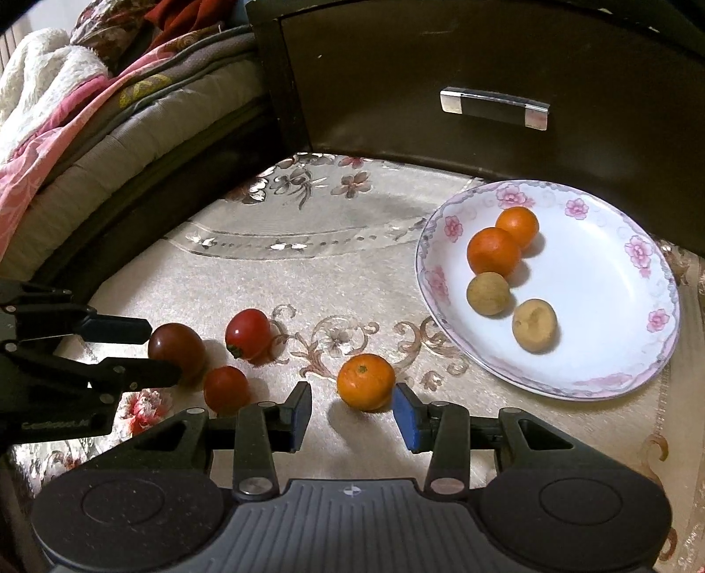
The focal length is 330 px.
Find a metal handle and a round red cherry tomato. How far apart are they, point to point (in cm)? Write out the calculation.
Metal handle: pixel (505, 108), depth ~ 19.4 cm
Round red cherry tomato: pixel (248, 333), depth ~ 19.3 cm
Difference across the image ~ 24.6 cm
Depth difference = 19.4 - 19.3 = 0.1 cm
Straight-line distance = sqrt(difference across the image**2 + depth difference**2) = sqrt(24.6**2 + 0.1**2) = 24.6 cm
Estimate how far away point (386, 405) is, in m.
0.173
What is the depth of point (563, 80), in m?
0.158
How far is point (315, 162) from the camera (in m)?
0.348
